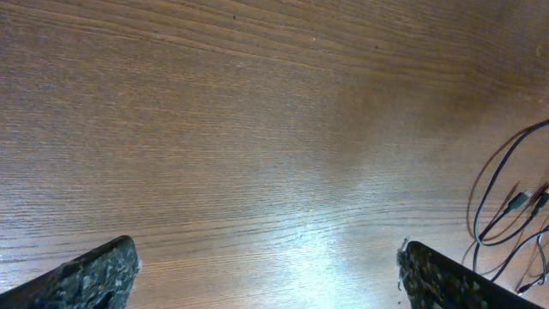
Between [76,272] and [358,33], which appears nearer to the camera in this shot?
[76,272]

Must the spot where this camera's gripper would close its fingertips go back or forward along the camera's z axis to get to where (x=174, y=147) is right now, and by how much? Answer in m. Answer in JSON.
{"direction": "forward", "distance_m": 0.116}

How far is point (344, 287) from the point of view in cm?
33.4

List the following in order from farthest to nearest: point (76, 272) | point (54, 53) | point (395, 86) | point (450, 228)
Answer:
1. point (450, 228)
2. point (395, 86)
3. point (54, 53)
4. point (76, 272)

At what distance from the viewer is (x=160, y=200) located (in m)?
0.222

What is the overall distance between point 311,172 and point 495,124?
0.241 meters

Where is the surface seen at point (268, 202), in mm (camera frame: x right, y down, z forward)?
(-7, 44, 256)

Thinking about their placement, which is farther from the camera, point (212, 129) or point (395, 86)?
point (395, 86)

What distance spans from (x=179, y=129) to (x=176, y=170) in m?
0.033

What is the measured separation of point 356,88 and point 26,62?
0.236 meters

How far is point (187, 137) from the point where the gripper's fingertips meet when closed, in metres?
0.142

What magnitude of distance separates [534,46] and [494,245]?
275 mm

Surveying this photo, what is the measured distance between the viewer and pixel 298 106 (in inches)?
9.21

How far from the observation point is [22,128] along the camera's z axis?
176 millimetres

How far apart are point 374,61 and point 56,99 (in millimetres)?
242

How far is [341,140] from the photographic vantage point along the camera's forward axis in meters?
0.260

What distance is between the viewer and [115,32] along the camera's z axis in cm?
17.5

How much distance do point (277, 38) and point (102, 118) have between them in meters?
0.137

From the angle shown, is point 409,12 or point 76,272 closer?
point 76,272

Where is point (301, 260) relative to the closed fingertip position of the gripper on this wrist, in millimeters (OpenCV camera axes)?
(29, 78, 200)

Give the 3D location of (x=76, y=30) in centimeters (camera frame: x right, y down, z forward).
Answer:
(-12.1, -7.6, 16.8)

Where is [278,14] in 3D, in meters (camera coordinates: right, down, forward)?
(0.002, -0.103, 0.204)

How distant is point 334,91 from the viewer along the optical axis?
0.241m

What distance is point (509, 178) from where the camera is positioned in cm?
37.2

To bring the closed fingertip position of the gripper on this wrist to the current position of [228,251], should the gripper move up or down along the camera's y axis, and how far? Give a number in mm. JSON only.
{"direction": "down", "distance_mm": 56}

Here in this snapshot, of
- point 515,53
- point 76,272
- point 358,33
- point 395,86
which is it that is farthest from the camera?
point 515,53

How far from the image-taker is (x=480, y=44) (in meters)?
0.278
